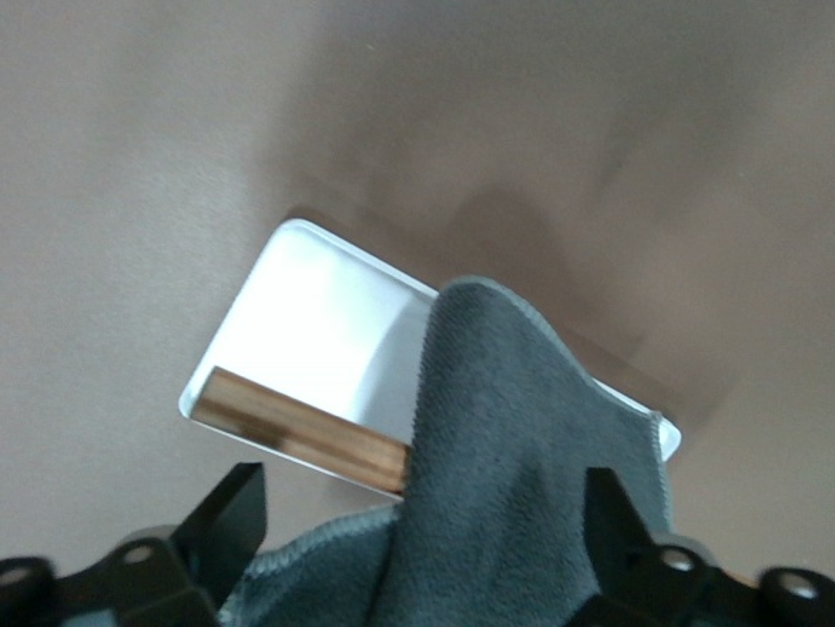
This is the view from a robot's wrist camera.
Relative to the gripper, how far over to the left or right is the white tray at pixel (x=321, y=349)?
1: 2.0 in right 2: 2.0 in left

2

How far sideways, vertically and forward or back is the cloth at pixel (x=506, y=472) from the tool tip?
1: 1.0 in right, 0.3 in up, 0.2 in forward 2: 1.0 in left, 0.3 in up, 0.2 in forward

1

How far does the wooden strip at pixel (x=301, y=432) lie from the point of view of this shot?
1: 9.3 in 2: 5.8 in

2

Is the white tray at pixel (x=321, y=349) still farther away than 1.3 in along the line the tool tip is pointing?
1: No 2: Yes

2

Right or left: which way to slide the gripper toward the wooden strip at pixel (x=301, y=432)?
1: left 2: right

1

From the hand camera, give the white tray at pixel (x=321, y=349)'s vertical offset from the gripper centerline.
1: 1.1 in up 2: 1.1 in down

1

